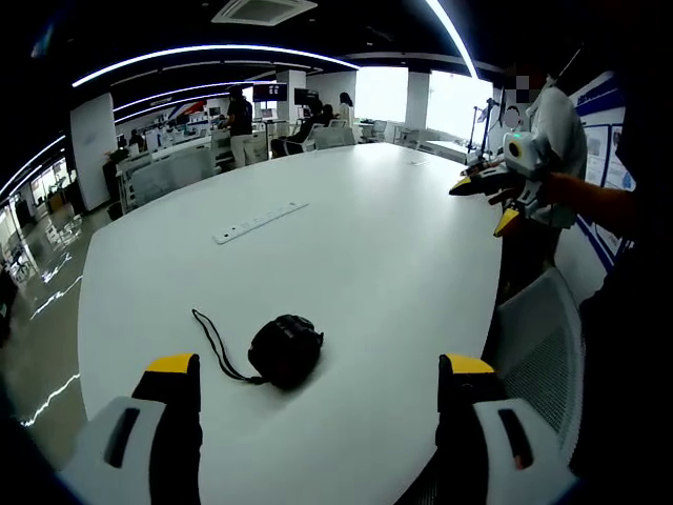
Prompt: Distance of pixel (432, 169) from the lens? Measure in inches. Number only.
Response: 47.0

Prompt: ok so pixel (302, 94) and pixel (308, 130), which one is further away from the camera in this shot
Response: pixel (302, 94)

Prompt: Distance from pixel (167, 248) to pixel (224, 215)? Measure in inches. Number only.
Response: 8.1

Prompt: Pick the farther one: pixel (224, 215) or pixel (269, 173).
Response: pixel (269, 173)

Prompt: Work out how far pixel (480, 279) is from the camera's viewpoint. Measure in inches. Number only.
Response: 16.5

